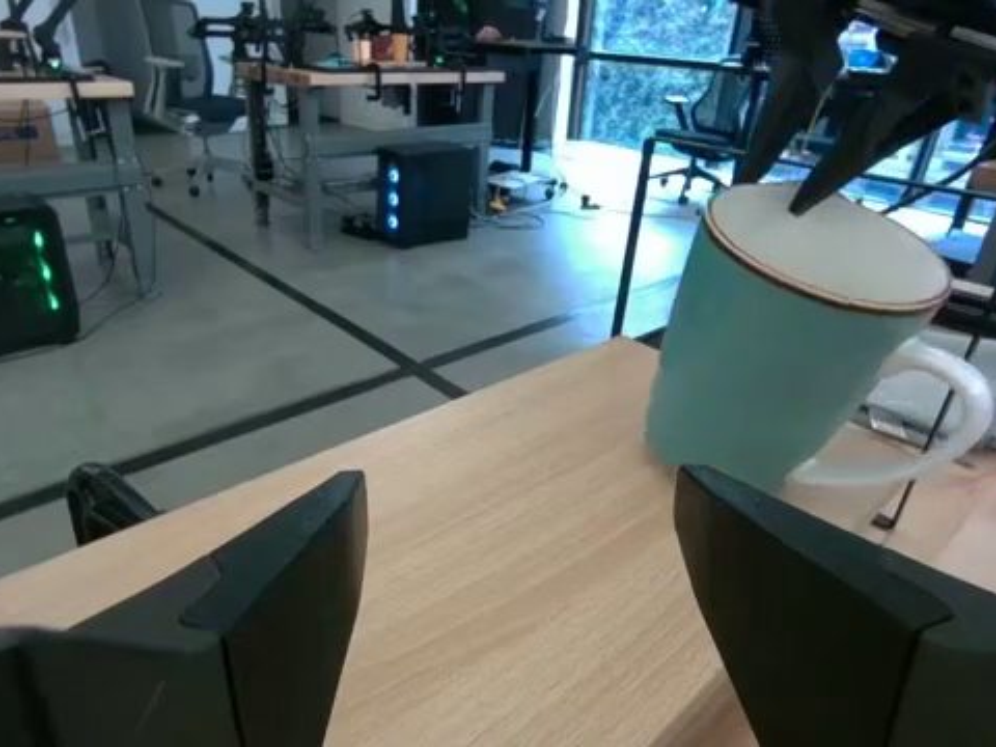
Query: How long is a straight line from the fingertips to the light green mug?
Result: About 19 centimeters.
